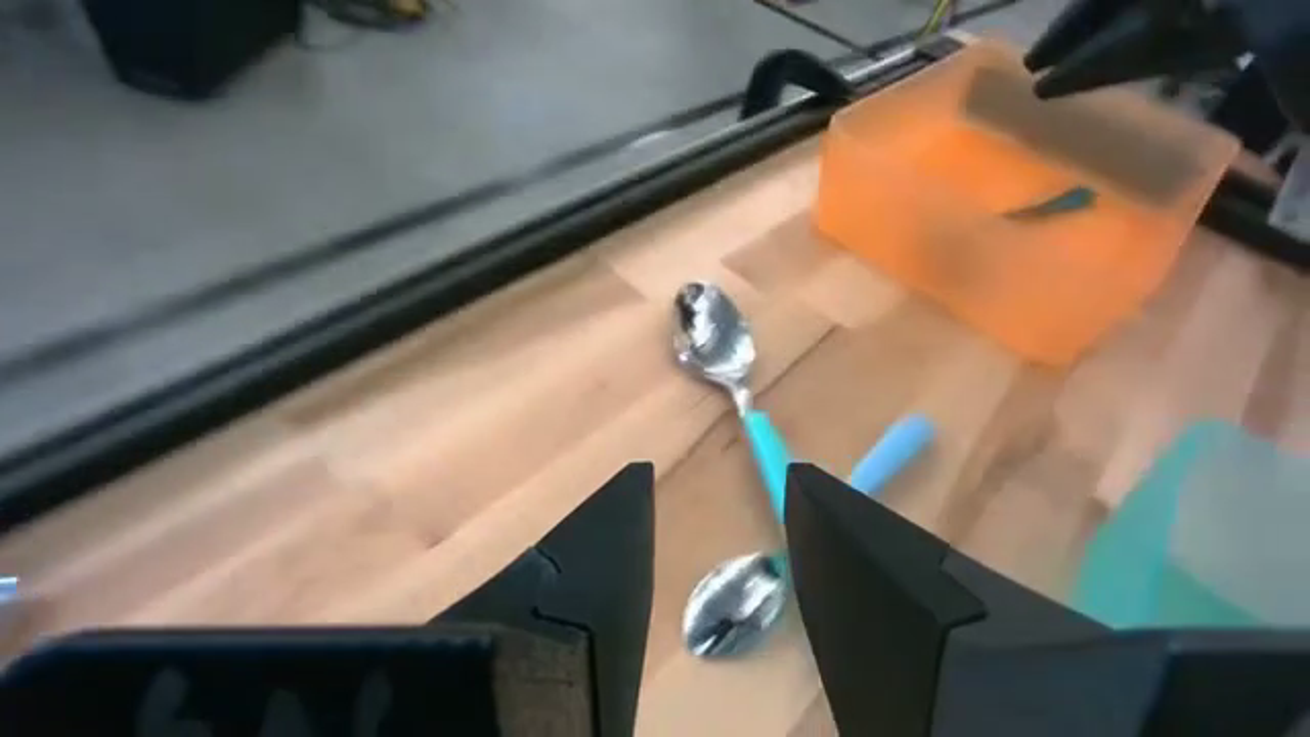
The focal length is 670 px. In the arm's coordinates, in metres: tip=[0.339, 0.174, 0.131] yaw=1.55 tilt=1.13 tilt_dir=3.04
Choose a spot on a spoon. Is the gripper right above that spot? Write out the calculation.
Spoon: at (739, 594)
Spot straight below the gripper: below the picture
Offset right in the picture ≈ 0.041 m
Offset up in the picture ≈ 0.049 m
Picture right, in the arm's axes = (cos(yaw), sin(yaw)) = (cos(1.55), sin(1.55)) = (0.021, 1.000)
Picture up, in the arm's axes = (-sin(yaw), cos(yaw)) = (-1.000, 0.021)
Move = offset right · picture right + offset up · picture up = 0.041 · (0.021, 1.000) + 0.049 · (-1.000, 0.021) = (-0.048, 0.042) m
Target = tip + move = (0.339, 0.174) + (-0.048, 0.042) = (0.291, 0.216) m
Length of the move = √((-0.048)² + 0.042²) = 0.064 m
Lined up (within 0.02 m)? 0.064 ≥ 0.02, so no
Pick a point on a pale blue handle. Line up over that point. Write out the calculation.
Pale blue handle: at (766, 439)
Spot straight below the gripper: below the picture
Offset right in the picture ≈ 0.057 m
Offset up in the picture ≈ 0.116 m
Picture right, in the arm's axes = (cos(yaw), sin(yaw)) = (cos(1.55), sin(1.55)) = (0.021, 1.000)
Picture up, in the arm's axes = (-sin(yaw), cos(yaw)) = (-1.000, 0.021)
Move = offset right · picture right + offset up · picture up = 0.057 · (0.021, 1.000) + 0.116 · (-1.000, 0.021) = (-0.115, 0.059) m
Target = tip + move = (0.339, 0.174) + (-0.115, 0.059) = (0.224, 0.233) m
Length of the move = √((-0.115)² + 0.059²) = 0.129 m
Lined up to begin with (within 0.02 m)? 0.129 ≥ 0.02, so no
